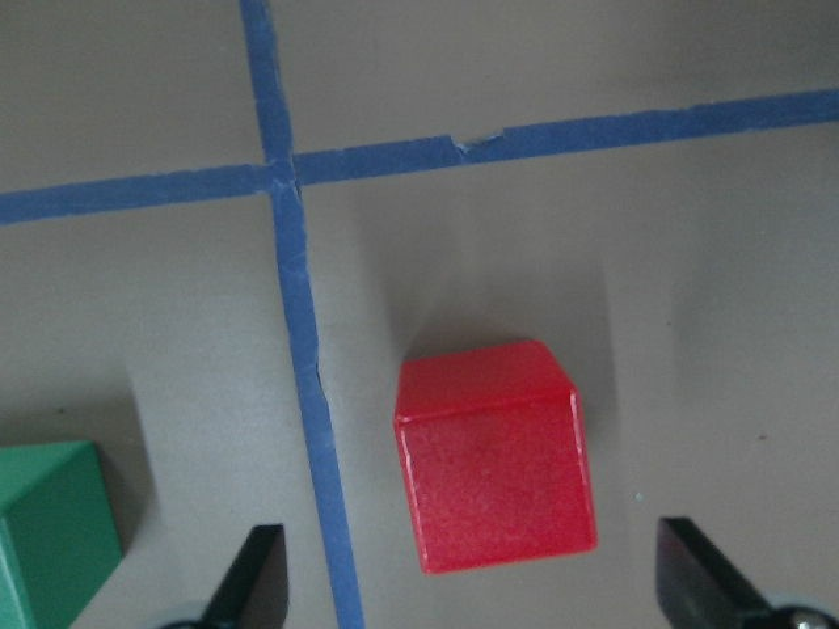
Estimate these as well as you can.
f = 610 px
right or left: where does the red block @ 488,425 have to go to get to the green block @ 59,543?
left

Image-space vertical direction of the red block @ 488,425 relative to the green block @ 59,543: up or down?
up

